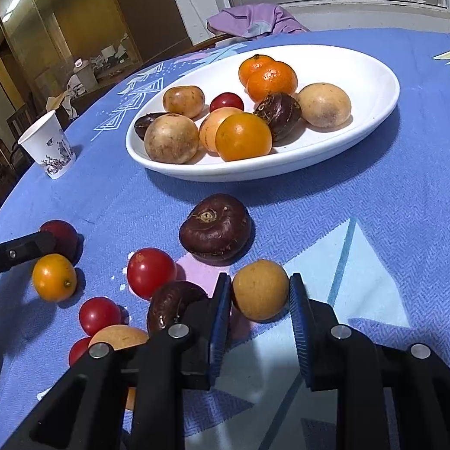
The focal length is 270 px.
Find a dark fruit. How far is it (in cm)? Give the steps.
Pixel: (216, 230)
Edge pixels: (196, 257), (239, 200)
Span in pixels = √((239 - 196)² + (257 - 200)²) = 71 px
True span ≈ 4.0 cm
Distance = focal length · true span / span in pixels = 270 · 4.0 / 71 = 15.2 cm
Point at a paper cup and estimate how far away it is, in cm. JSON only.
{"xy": [43, 140], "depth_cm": 26.0}
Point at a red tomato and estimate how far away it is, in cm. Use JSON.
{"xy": [152, 267], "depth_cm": 12.9}
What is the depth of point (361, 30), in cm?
38.2
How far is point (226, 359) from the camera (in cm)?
11.6
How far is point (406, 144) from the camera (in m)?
0.181
